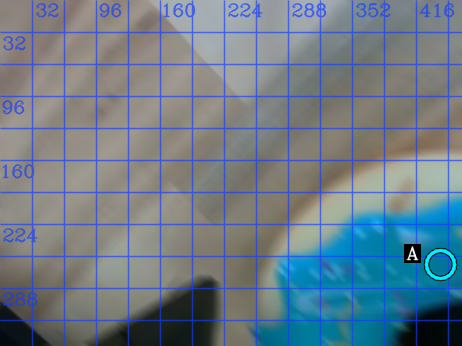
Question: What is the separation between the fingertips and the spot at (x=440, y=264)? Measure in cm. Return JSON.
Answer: {"result_cm": 3.8}

